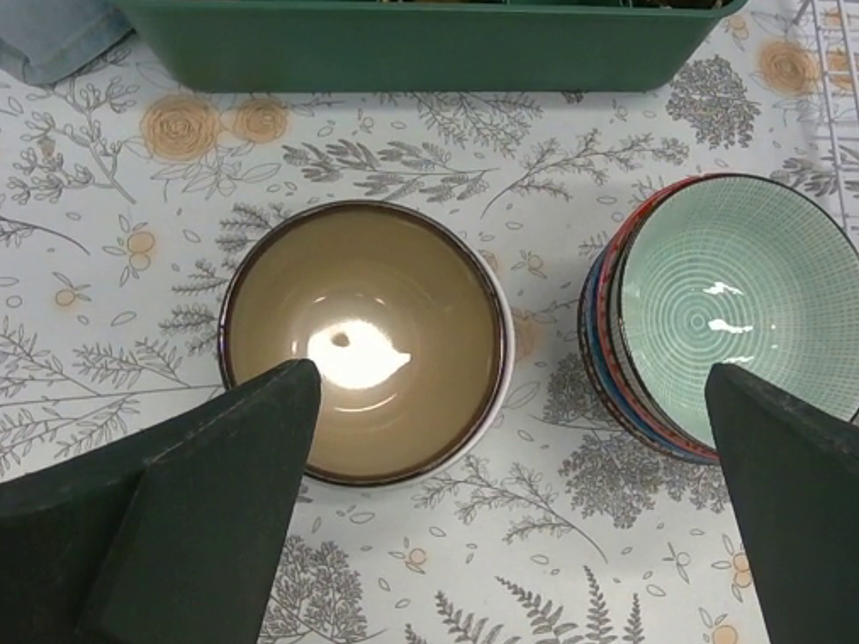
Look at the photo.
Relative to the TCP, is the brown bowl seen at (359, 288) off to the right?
No.
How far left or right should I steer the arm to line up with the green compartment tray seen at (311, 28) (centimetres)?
My estimate is 9.3 cm left.
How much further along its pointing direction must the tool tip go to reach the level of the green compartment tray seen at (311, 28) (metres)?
Around 0.203 m forward.
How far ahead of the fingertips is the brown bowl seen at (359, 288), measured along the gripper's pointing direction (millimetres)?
I'd say 114 mm.
